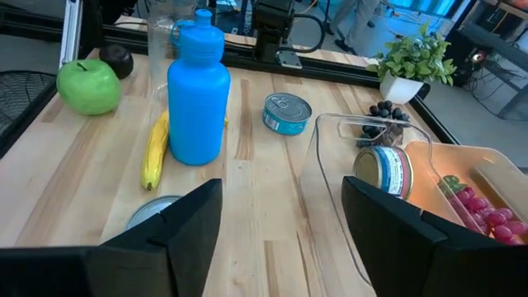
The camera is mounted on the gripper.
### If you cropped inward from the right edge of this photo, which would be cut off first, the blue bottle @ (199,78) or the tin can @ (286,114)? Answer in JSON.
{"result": "the tin can"}

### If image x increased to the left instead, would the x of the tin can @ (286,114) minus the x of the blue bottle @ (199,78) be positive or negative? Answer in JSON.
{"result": "negative"}

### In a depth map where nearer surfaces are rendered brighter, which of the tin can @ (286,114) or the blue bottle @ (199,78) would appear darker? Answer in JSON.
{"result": "the tin can"}

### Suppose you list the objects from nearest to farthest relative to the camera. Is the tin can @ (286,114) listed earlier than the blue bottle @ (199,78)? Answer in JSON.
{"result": "no"}

